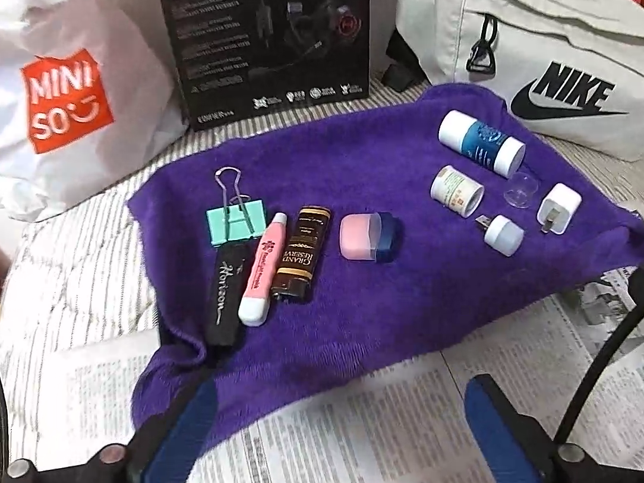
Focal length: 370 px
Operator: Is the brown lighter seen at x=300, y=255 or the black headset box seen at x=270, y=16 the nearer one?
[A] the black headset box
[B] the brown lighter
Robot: B
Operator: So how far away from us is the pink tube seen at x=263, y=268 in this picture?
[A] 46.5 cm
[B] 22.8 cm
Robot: B
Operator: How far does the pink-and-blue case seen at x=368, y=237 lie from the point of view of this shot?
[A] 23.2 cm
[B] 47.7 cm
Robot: A
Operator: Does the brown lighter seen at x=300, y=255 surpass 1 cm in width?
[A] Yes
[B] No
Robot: A
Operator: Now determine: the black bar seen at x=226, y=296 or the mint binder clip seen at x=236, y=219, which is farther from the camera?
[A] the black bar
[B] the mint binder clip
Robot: B
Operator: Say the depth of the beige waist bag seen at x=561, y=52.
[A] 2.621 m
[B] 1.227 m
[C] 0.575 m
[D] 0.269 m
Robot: D
